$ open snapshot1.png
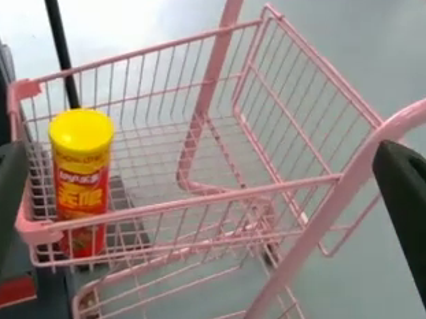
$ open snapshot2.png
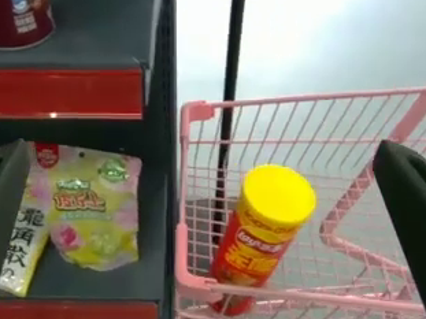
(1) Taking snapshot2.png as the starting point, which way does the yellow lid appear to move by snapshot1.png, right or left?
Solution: left
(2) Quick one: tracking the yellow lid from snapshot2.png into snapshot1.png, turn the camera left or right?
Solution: left
